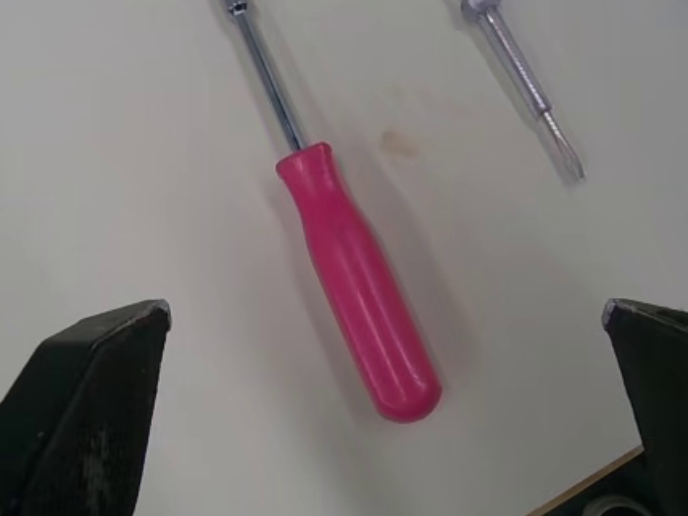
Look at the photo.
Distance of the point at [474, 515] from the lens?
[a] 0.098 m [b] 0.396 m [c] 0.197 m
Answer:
c
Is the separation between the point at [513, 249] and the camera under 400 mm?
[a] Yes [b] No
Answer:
a
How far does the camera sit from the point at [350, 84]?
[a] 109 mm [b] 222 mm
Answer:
b
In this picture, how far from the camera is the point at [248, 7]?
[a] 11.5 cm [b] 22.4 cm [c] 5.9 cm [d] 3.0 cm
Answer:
b
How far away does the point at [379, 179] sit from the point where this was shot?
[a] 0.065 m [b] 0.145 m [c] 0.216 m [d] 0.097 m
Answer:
c
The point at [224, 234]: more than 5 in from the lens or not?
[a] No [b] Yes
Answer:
b
